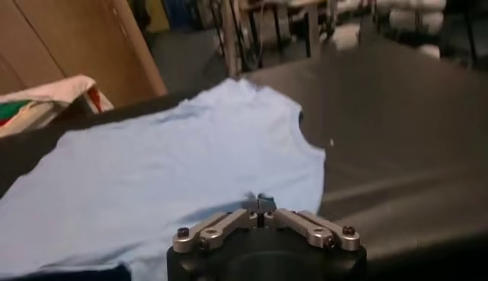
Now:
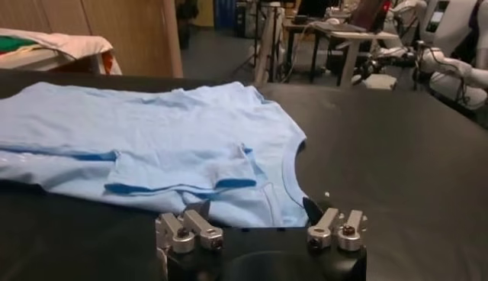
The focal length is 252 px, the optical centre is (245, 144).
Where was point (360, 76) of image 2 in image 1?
[326, 34]
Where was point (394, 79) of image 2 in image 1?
[358, 27]
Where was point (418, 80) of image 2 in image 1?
[379, 21]
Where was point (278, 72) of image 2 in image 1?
[249, 54]
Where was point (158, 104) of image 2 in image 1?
[174, 119]
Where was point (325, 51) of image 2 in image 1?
[286, 19]
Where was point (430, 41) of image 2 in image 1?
out of view
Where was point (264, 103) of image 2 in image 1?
[258, 90]
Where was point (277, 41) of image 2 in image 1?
[239, 25]
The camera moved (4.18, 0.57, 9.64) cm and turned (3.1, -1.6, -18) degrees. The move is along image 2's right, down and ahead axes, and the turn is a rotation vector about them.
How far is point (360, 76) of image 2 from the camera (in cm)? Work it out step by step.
Match in image 1: (326, 34)
Lens distortion: small
With the camera's turn undone = (326, 34) rotated by (-3.1, 1.6, 18) degrees = (360, 80)
Parallax in y = 80 - 76 = 4 px, too small to triangulate
Depth by eye ~ 181.5 cm
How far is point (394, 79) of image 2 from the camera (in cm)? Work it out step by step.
Match in image 1: (358, 27)
Lens distortion: small
With the camera's turn undone = (358, 27) rotated by (-3.1, 1.6, 18) degrees = (393, 82)
Parallax in y = 82 - 79 = 3 px, too small to triangulate
Depth by eye ~ 258.9 cm
